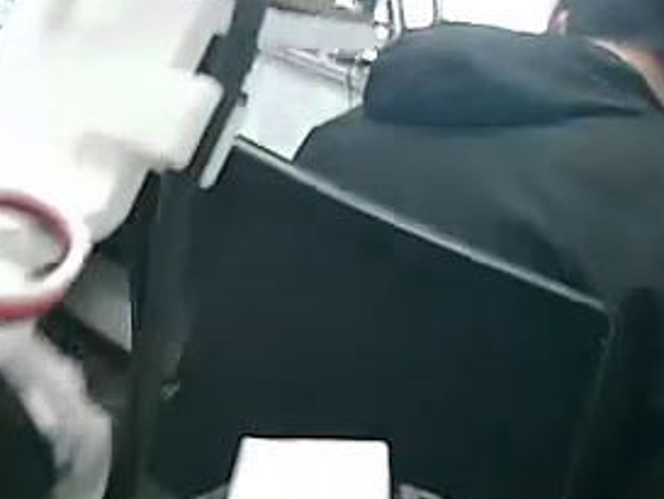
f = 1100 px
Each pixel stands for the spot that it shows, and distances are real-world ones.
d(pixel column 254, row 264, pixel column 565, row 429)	9 inches
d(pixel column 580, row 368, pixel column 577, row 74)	10 inches
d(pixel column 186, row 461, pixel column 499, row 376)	10 inches
